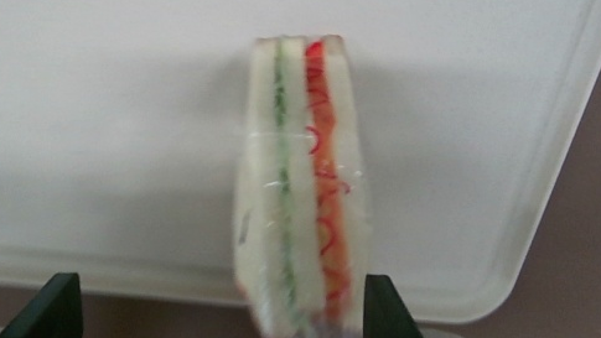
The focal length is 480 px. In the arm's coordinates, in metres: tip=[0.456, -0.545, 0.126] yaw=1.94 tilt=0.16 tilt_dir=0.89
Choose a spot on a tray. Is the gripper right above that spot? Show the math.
Tray: pixel (50, 11)
Spot straight below the gripper: (223, 156)
Error right in the image ≈ -0.086 m
Error up in the image ≈ 0.083 m
Image right, in the arm's axes = (cos(yaw), sin(yaw)) = (cos(1.94), sin(1.94)) = (-0.361, 0.933)
Image up, in the arm's axes = (-sin(yaw), cos(yaw)) = (-0.933, -0.361)
Move = error right × image right + error up × image up = -0.086 × (-0.361, 0.933) + 0.083 × (-0.933, -0.361) = (-0.046, -0.110) m
Goal = tip + move = (0.456, -0.545) + (-0.046, -0.110) = (0.410, -0.655) m
Length of the move = √((-0.046)² + (-0.110)²) = 0.119 m
Lined up (within 0.02 m)? 0.119 ≥ 0.02, so no
